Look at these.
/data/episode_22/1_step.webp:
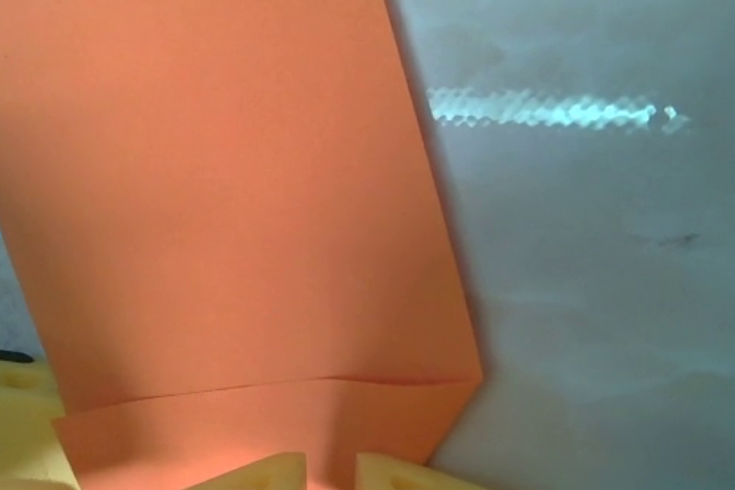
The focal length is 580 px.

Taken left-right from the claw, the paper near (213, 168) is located 0.019 metres left.
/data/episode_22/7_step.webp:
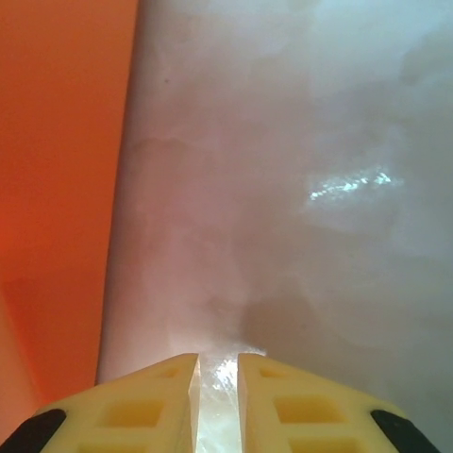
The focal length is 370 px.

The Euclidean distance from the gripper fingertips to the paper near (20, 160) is 0.086 metres.
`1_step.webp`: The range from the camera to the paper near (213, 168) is 0.091 metres.
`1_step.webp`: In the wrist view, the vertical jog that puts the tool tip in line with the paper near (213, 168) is 0.046 metres up.
